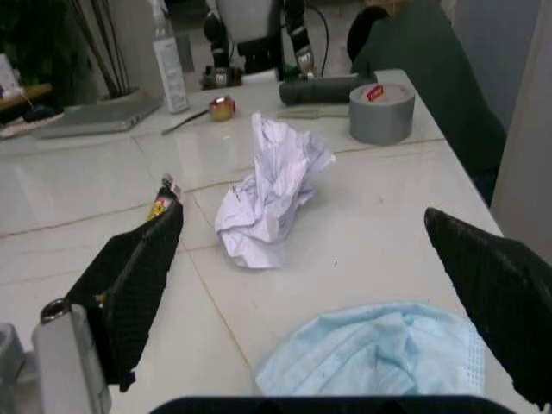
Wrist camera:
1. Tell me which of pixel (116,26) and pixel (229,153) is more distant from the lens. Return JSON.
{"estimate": "pixel (116,26)"}
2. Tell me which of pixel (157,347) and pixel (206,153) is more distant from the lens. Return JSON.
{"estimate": "pixel (206,153)"}
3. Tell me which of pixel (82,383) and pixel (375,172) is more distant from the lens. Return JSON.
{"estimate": "pixel (375,172)"}
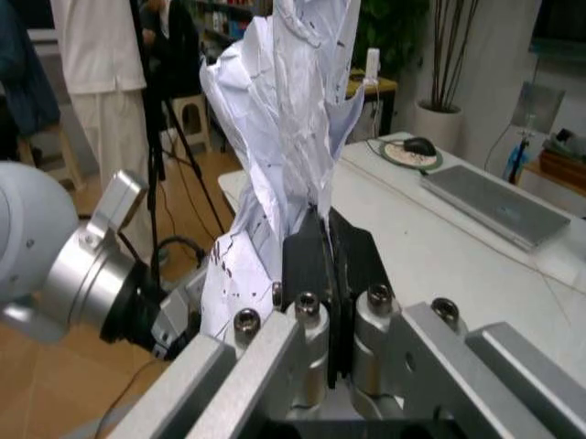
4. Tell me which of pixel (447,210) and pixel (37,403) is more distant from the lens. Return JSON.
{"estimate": "pixel (37,403)"}
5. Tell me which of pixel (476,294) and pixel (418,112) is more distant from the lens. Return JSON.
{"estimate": "pixel (418,112)"}
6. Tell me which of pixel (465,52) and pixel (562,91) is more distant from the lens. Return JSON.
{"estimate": "pixel (465,52)"}
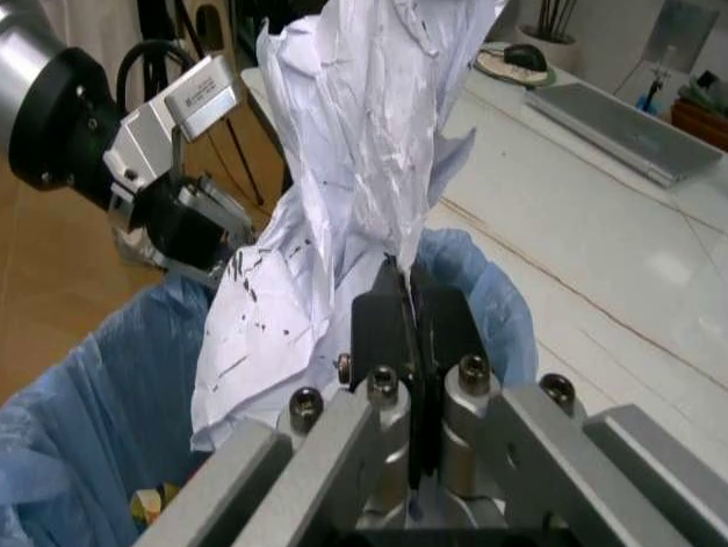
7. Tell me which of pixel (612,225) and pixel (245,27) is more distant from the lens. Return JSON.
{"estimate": "pixel (245,27)"}
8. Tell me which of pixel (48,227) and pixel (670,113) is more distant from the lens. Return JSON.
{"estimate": "pixel (670,113)"}
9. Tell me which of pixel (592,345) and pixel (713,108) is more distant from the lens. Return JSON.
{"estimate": "pixel (713,108)"}
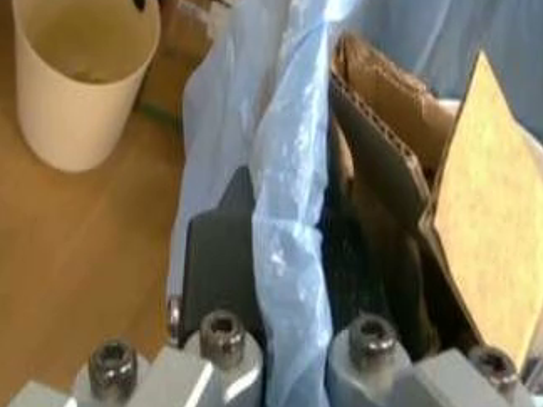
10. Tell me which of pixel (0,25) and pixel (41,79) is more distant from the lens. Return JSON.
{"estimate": "pixel (0,25)"}
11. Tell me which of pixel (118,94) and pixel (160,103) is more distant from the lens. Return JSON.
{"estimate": "pixel (160,103)"}
